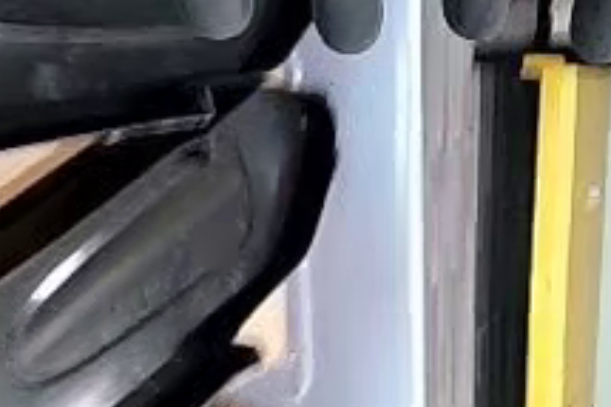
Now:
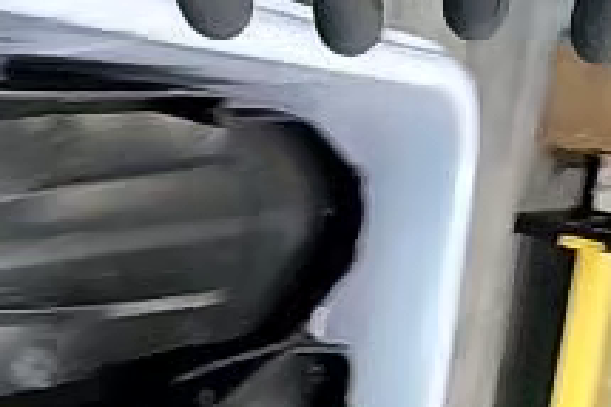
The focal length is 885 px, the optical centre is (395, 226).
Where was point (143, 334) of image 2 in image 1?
[141, 59]
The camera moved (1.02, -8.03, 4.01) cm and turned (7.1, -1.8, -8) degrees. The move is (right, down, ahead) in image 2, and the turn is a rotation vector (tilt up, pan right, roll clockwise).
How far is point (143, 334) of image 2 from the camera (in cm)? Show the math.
In image 1: (141, 59)
Lens distortion: small
Without the rotation = (141, 59) rotated by (-7.1, 1.8, 8) degrees = (192, 140)
Shift in y = 140 - 334 = -194 px
Pixels from centre = 140 - 226 = -86 px
Depth = (focal length * move down - pixels from centre * move ahead) / shift = (885 * (-8.03) - (-86) * 4.01) / (-194) = (-7106.55 - (-344.86)) / (-194) = -6761.69 / (-194) = 34.9 cm
